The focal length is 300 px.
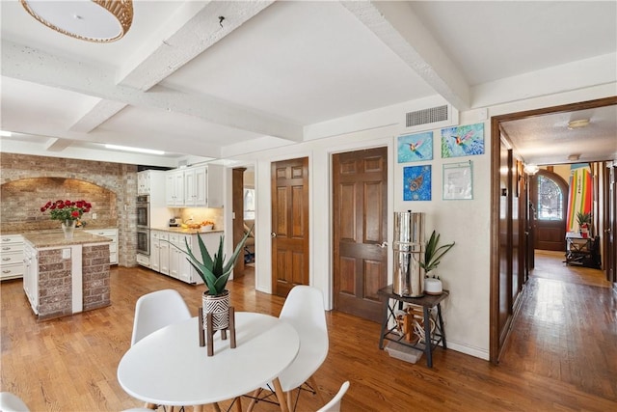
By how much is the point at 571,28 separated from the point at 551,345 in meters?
2.80

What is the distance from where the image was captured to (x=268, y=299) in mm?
4352

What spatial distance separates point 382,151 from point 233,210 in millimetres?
3196

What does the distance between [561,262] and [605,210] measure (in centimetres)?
205

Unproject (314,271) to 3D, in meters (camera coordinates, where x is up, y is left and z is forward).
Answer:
(-0.87, -0.08, 3.99)

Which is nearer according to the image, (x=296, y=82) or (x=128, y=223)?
(x=296, y=82)

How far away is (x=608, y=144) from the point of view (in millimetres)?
4465

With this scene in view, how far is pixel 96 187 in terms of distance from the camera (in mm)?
6715

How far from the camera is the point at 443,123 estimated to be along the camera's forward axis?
2.81 metres

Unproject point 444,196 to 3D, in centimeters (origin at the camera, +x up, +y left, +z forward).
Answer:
(9, -130, 286)

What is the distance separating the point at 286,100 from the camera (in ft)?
9.90

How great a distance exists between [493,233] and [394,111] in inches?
59.8

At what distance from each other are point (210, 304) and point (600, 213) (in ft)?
27.0

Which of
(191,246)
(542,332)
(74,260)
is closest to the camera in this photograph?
(542,332)

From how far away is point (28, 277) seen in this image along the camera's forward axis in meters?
4.27

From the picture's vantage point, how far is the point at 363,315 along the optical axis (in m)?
3.57

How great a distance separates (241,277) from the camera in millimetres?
5707

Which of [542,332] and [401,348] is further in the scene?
[542,332]

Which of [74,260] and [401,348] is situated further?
[74,260]

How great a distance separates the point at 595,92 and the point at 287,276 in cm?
375

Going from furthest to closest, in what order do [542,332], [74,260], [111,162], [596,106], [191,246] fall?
[111,162], [191,246], [74,260], [542,332], [596,106]

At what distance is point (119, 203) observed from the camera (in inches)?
270

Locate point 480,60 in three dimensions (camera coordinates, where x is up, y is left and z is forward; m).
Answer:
(1.08, -1.27, 2.21)
